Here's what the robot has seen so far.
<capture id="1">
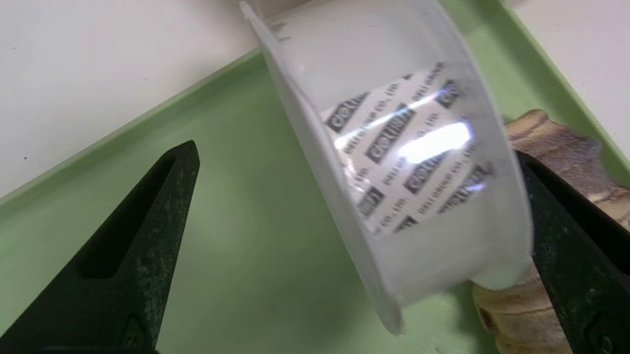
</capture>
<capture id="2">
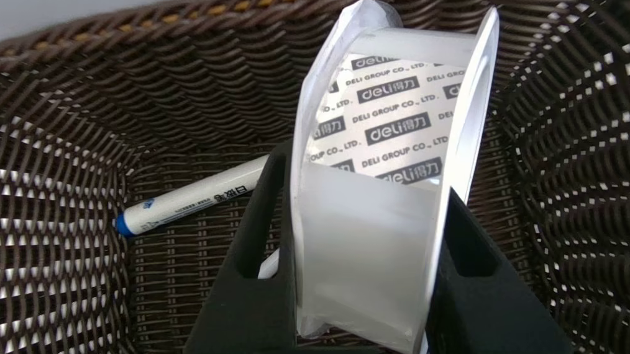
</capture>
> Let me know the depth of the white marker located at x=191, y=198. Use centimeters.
23.8 centimetres or so.
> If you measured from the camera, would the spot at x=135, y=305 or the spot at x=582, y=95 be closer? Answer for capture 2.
I'd say the spot at x=582, y=95.
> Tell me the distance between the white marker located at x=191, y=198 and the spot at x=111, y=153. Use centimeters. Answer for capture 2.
Looks like 5.6 centimetres.
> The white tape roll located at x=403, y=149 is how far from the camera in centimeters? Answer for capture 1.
Around 8.3 centimetres.
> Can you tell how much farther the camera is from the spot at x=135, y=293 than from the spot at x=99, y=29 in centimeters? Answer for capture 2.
The gap is 7.3 centimetres.
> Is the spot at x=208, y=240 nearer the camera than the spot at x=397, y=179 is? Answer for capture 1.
no
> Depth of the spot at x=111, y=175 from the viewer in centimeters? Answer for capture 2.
Approximately 24.6 centimetres.
